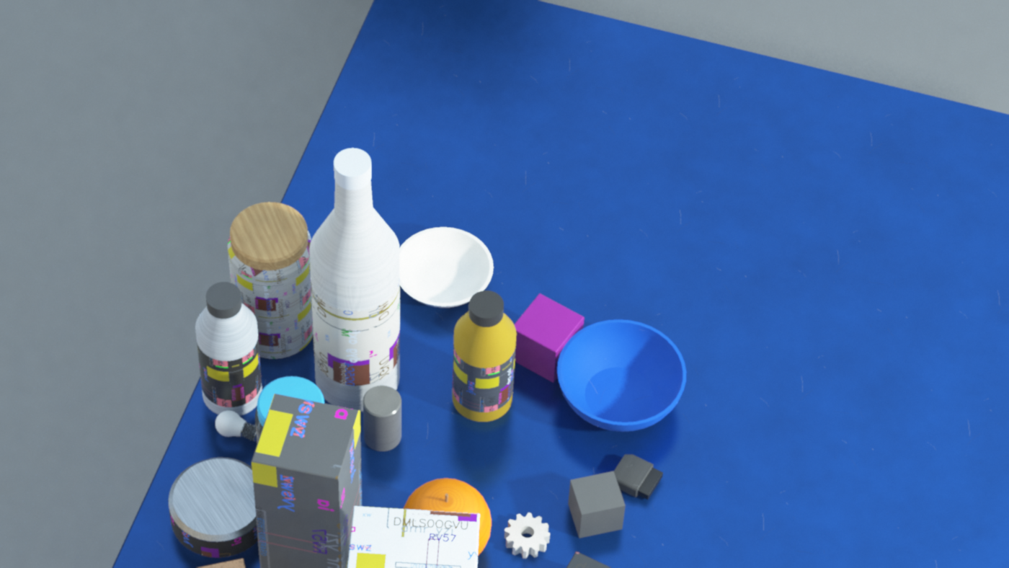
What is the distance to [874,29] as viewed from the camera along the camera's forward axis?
3.394 metres

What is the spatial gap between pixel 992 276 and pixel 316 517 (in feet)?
2.386

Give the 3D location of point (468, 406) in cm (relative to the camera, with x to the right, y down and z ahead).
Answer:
(-3.2, 10.8, 225.2)

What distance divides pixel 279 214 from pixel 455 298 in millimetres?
212

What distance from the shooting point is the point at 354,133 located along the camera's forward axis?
8.087ft

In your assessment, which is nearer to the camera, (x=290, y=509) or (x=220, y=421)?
(x=290, y=509)

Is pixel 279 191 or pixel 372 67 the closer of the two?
pixel 372 67

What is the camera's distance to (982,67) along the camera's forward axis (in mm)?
3359

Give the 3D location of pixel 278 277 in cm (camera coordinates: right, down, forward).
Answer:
(-19.6, -0.6, 219.8)

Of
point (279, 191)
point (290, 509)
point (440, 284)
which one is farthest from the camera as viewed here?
point (279, 191)

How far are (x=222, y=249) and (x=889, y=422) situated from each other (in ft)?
3.651

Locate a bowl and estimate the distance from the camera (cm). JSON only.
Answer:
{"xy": [444, 267], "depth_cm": 236.5}

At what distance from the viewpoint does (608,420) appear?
2.221m

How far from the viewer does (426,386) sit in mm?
2287

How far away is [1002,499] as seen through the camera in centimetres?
223.4

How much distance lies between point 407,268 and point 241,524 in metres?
0.326

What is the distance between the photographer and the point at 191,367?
302.4cm

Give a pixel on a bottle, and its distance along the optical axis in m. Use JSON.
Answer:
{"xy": [483, 359], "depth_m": 2.190}

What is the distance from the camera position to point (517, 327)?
2.271m
